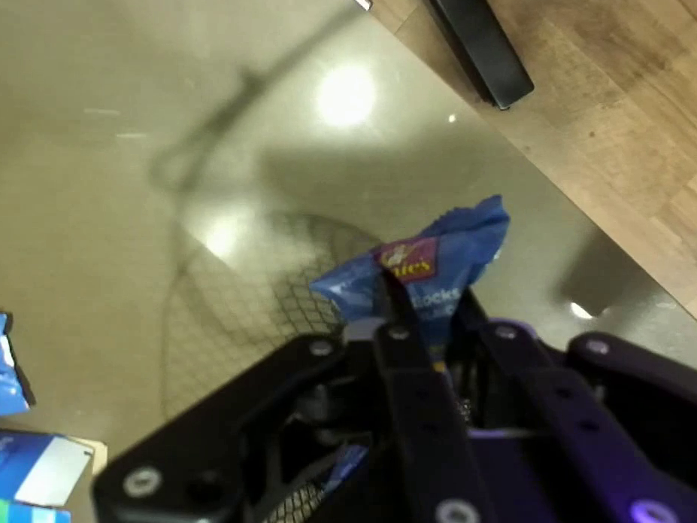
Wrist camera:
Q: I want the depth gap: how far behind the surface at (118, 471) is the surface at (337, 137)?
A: 23.1cm.
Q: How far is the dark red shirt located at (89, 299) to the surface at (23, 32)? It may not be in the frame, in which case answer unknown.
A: unknown
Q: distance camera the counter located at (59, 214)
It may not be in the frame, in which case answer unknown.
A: 32.7cm.
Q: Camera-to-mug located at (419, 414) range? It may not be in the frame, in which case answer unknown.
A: unknown
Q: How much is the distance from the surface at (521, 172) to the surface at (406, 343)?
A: 22.4cm.
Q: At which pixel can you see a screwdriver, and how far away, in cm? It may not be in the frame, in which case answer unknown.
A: unknown
